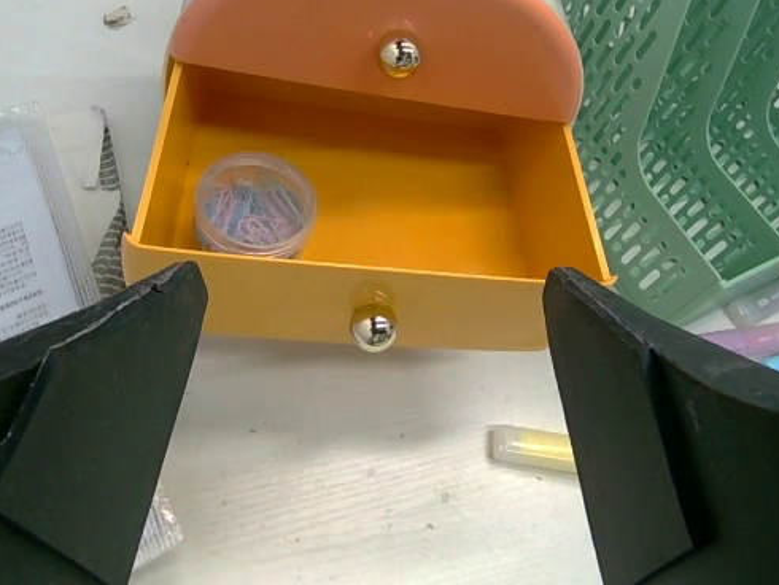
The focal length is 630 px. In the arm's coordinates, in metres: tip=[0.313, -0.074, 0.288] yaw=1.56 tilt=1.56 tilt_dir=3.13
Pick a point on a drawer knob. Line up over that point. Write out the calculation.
Drawer knob: pixel (375, 326)
Spot straight below the gripper: (273, 527)
Gap right in the picture ≈ 0.027 m
Gap up in the picture ≈ 0.058 m
Picture right, in the arm's axes = (cos(yaw), sin(yaw)) = (cos(1.56), sin(1.56)) = (0.011, 1.000)
Picture up, in the arm's axes = (-sin(yaw), cos(yaw)) = (-1.000, 0.011)
Move = gap right × picture right + gap up × picture up = 0.027 × (0.011, 1.000) + 0.058 × (-1.000, 0.011) = (-0.058, 0.028) m
New position = tip + move = (0.313, -0.074) + (-0.058, 0.028) = (0.255, -0.046) m
Length of the move = √((-0.058)² + 0.028²) = 0.064 m
Lined up to begin with (within 0.02 m)? 0.064 ≥ 0.02, so no
